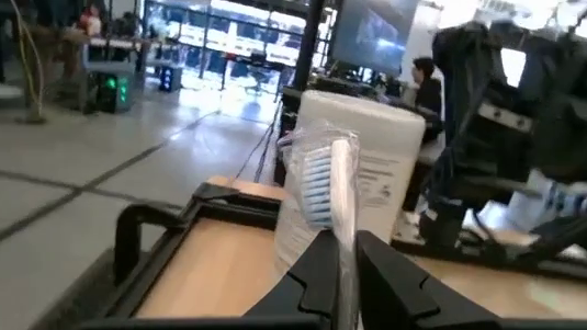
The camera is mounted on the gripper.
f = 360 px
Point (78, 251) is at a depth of 171 cm.
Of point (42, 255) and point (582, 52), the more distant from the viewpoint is point (42, 255).
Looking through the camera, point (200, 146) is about 367 cm away.
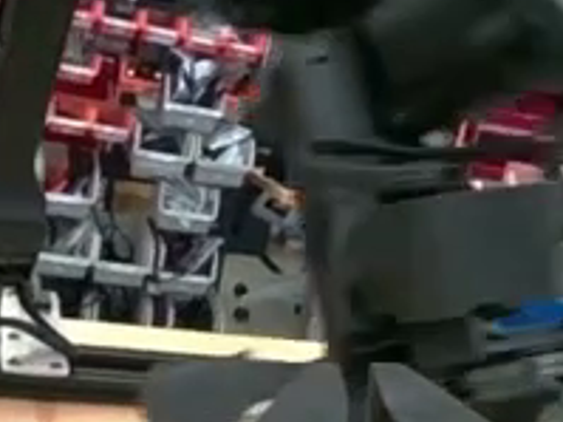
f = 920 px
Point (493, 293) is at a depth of 27 cm.
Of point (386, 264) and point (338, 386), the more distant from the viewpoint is point (386, 264).
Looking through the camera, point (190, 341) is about 84 cm away.
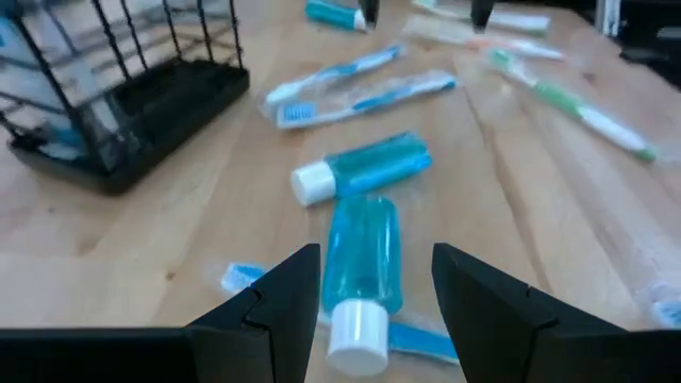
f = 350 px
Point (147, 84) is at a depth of 27 cm.
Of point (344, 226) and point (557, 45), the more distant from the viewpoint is point (557, 45).
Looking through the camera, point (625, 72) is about 39 cm away.
